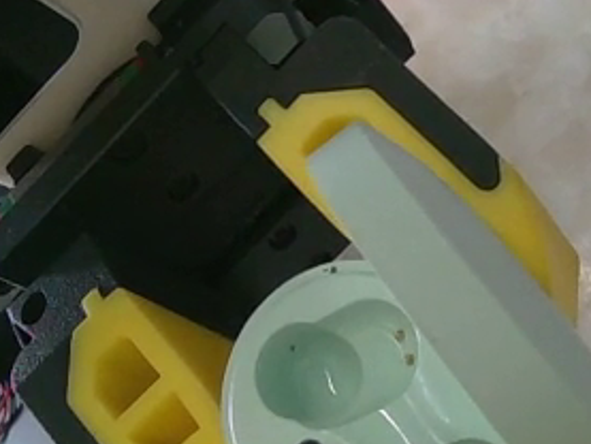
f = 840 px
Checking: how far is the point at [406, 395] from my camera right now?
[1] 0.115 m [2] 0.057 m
[1] 0.115 m

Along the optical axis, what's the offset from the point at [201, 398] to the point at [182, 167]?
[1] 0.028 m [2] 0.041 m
[1] 0.028 m

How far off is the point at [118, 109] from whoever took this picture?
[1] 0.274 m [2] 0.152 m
[2] 0.152 m

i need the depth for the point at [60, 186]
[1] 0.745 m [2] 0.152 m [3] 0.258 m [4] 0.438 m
[2] 0.152 m

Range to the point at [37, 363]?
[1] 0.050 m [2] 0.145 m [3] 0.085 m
[2] 0.145 m

